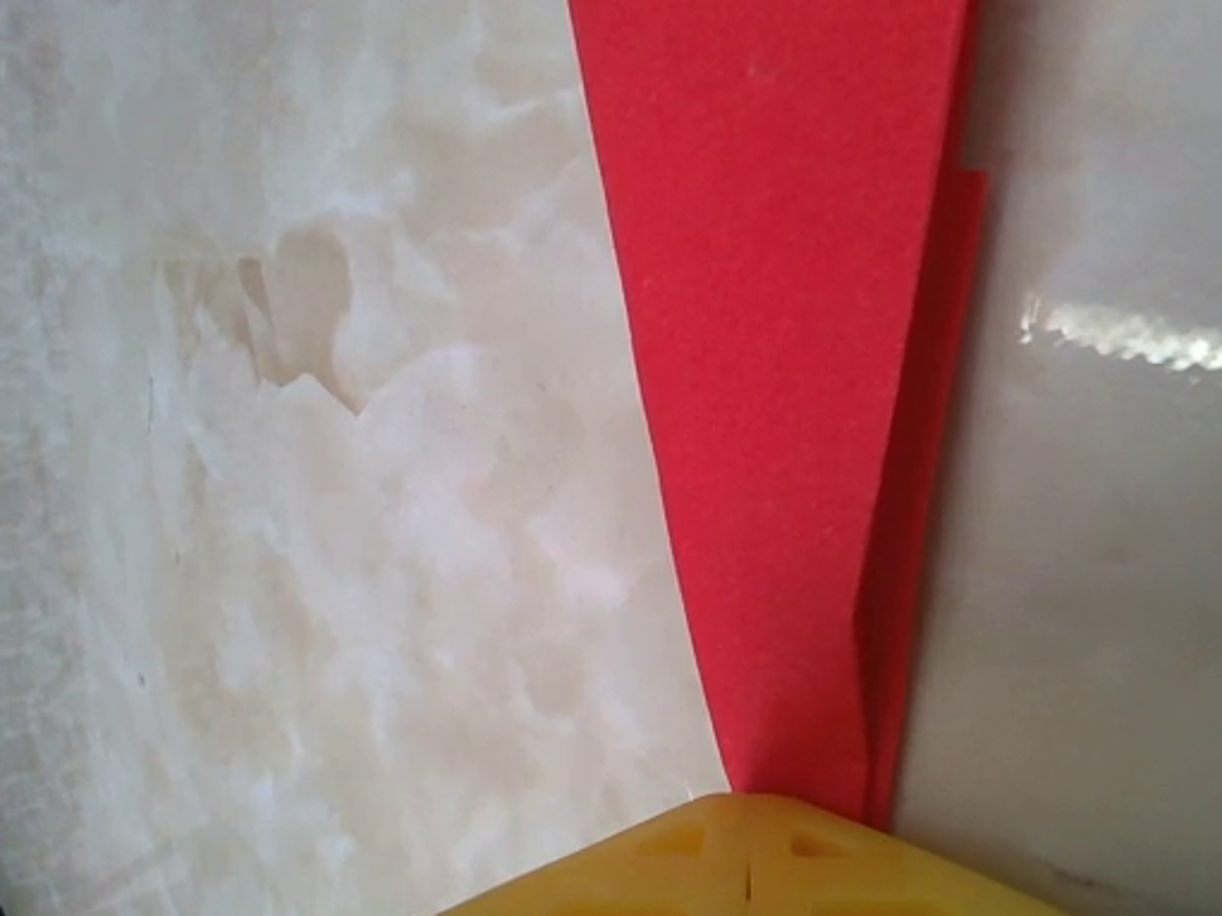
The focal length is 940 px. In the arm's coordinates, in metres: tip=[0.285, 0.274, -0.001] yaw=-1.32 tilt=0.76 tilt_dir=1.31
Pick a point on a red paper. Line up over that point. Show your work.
Red paper: pixel (768, 46)
Where the gripper would land: (761, 842)
Gap right in the picture ≈ 0.007 m
Gap up in the picture ≈ 0.072 m
Picture right, in the arm's axes = (cos(yaw), sin(yaw)) = (cos(-1.32), sin(-1.32)) = (0.248, -0.969)
Picture up, in the arm's axes = (-sin(yaw), cos(yaw)) = (0.969, 0.248)
Move = gap right × picture right + gap up × picture up = 0.007 × (0.248, -0.969) + 0.072 × (0.969, 0.248) = (0.072, 0.011) m
Goal = tip + move = (0.285, 0.274) + (0.072, 0.011) = (0.357, 0.285) m
Length of the move = √(0.072² + 0.011²) = 0.073 m
Lined up before the move (within 0.02 m)? 0.073 ≥ 0.02, so no
